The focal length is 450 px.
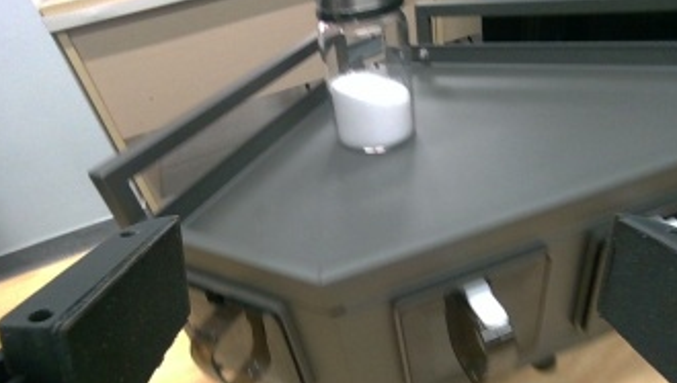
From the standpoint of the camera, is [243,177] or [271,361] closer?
[271,361]

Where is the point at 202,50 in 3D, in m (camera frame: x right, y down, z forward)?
(-0.396, -0.410, 1.311)

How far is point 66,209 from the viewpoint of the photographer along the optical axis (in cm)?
142.3

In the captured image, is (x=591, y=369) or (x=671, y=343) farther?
(x=591, y=369)

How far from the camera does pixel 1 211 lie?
4.471 ft

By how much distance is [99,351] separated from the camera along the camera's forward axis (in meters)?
0.065

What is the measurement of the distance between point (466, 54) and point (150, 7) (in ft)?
3.438

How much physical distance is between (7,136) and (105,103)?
0.914 ft

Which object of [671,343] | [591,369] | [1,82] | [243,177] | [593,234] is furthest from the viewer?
[1,82]

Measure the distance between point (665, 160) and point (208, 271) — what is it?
217 mm

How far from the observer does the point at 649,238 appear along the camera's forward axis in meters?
0.081

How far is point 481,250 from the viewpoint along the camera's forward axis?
18.5 cm

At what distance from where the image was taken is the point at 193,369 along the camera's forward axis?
305mm

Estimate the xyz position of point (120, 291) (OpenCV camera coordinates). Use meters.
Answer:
(-0.034, 0.016, 0.070)

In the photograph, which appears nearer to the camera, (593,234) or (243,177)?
(593,234)

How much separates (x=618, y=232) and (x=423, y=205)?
0.605ft

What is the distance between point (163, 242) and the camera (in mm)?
83

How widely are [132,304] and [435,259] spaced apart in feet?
0.424

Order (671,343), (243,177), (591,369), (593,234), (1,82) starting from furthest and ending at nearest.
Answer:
(1,82), (243,177), (591,369), (593,234), (671,343)

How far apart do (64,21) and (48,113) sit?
0.880 feet

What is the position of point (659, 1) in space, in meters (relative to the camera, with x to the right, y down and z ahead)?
(0.242, -0.144, 0.334)

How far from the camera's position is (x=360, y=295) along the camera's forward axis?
17.6 centimetres

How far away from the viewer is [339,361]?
19.4cm
